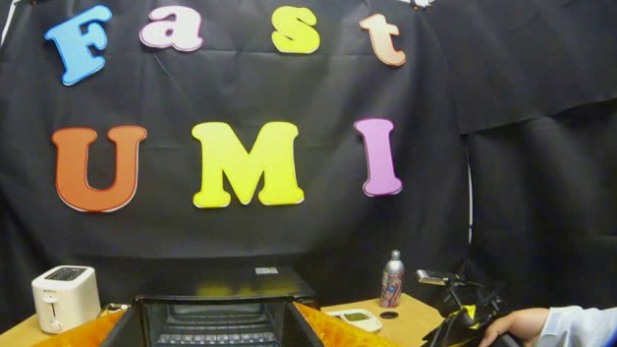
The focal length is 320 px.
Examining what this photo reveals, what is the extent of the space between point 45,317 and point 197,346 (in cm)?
34.8

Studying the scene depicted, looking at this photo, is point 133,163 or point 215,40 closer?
point 133,163

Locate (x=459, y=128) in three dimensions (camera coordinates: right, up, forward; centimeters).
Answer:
(59.6, 18.8, 110.6)

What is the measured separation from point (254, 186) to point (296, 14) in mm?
780

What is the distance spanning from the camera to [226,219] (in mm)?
902

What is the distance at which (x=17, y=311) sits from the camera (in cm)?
60.4

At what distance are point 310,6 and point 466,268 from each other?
1.276 meters

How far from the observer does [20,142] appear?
65.4cm

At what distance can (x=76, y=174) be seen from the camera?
0.744 metres

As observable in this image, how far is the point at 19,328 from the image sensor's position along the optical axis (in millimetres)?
395

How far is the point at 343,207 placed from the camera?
3.259 feet

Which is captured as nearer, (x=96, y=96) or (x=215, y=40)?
(x=96, y=96)

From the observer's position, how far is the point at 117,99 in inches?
32.60

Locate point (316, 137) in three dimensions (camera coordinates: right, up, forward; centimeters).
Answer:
(3.0, 13.3, 102.5)

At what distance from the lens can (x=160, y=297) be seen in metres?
0.429

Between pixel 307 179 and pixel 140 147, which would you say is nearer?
pixel 140 147

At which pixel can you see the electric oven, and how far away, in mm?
(218, 322), 602 mm

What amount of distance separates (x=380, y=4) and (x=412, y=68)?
0.388 meters
